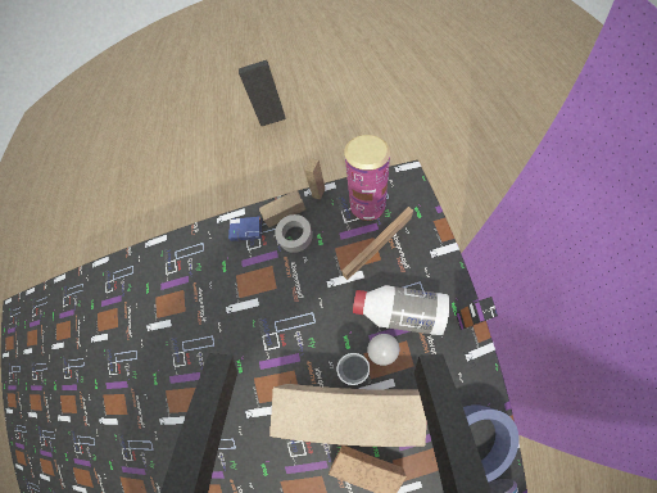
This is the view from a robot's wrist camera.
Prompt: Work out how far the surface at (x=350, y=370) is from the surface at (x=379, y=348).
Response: 5 cm

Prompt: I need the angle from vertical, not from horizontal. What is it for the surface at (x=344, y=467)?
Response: 90°

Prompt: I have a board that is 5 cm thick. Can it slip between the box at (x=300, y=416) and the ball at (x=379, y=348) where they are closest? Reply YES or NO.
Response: NO

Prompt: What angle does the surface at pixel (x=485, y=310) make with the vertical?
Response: 89°

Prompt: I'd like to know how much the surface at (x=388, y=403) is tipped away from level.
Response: 0°

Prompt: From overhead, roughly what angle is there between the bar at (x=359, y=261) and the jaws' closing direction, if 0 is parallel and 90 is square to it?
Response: 43°

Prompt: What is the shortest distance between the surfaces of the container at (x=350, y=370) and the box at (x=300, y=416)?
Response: 1 cm

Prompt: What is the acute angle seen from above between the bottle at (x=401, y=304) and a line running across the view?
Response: 12°

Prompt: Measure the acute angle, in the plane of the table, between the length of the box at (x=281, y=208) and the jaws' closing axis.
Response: 26°

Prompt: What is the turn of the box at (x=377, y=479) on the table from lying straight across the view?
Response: 25°

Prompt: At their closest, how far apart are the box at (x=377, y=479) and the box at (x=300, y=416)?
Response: 2 cm

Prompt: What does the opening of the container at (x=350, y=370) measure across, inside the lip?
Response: 3 cm

